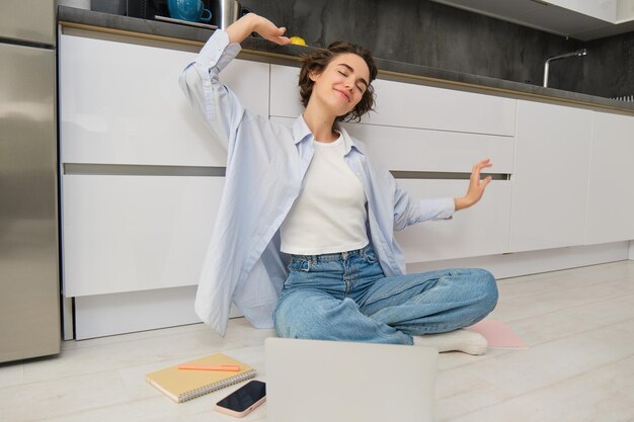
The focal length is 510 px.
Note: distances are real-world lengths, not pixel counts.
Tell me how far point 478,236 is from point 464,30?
1327 mm

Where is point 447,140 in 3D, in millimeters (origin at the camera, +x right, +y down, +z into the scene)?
(536, -292, 2090)

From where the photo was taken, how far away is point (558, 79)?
11.2 feet

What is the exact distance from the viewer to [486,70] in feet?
9.86

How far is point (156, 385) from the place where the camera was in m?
1.18

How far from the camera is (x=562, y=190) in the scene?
8.25ft

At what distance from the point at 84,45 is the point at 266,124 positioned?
1.75ft

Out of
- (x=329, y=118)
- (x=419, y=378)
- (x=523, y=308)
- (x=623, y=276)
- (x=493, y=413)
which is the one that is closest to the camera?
(x=419, y=378)

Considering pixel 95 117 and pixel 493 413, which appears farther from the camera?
pixel 95 117

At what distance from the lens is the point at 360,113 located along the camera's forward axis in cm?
172

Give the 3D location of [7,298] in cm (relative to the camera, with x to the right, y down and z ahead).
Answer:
(-75, 21, 123)

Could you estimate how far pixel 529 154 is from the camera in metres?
2.37

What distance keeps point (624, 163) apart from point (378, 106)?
174 centimetres

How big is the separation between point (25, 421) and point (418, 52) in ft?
7.96

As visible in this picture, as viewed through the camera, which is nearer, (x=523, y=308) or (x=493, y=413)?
(x=493, y=413)

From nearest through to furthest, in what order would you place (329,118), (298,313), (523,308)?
(298,313) → (329,118) → (523,308)

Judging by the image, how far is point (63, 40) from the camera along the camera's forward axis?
4.33 ft

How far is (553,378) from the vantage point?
128 cm

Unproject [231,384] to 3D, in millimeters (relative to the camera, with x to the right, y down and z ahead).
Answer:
(-203, 410, 1202)

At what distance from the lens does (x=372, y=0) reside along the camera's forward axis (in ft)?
8.35

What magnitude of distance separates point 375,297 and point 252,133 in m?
0.60

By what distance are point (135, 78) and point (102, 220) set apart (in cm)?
41

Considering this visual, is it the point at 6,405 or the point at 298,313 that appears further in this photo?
the point at 298,313
